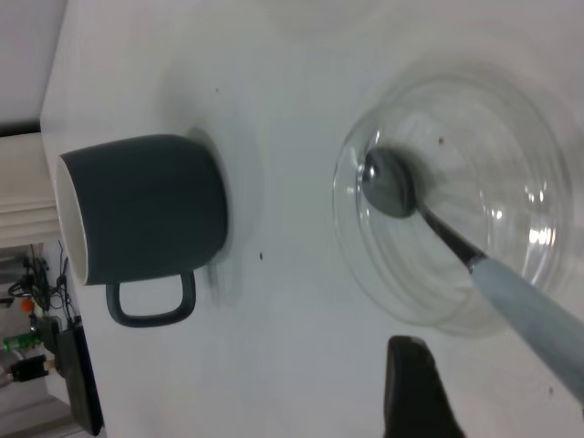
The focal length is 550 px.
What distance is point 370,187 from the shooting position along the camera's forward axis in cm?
22.0

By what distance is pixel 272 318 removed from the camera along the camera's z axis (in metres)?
0.326

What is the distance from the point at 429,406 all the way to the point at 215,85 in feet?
0.890

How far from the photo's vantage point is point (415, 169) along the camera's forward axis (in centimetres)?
20.3

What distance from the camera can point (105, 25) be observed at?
1.631ft

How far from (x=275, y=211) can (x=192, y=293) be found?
0.113 metres

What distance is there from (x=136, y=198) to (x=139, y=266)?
0.137 ft

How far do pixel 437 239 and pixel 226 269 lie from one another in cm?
19.4

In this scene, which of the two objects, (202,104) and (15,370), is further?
(15,370)

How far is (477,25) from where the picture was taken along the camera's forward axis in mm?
172

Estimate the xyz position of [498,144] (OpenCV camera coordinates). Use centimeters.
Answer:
(6.5, -2.5, 17.3)

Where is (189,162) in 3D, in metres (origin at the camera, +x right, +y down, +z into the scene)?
(-0.060, -0.038, 0.343)

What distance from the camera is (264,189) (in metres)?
0.307

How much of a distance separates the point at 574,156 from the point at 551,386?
0.235 feet

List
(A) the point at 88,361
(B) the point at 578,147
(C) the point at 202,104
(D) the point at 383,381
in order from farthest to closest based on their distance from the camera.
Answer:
(A) the point at 88,361
(C) the point at 202,104
(B) the point at 578,147
(D) the point at 383,381

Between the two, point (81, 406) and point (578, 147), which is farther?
point (81, 406)

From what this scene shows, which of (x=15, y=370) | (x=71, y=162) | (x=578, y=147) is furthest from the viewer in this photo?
(x=15, y=370)

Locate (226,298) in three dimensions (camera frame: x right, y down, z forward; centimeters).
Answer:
(-4.1, 5.1, 37.8)

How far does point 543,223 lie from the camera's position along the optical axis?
6.50 inches

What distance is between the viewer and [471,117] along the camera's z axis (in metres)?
0.180

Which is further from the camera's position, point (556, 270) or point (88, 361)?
point (88, 361)

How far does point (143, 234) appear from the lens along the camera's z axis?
321 mm

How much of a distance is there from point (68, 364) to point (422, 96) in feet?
4.604
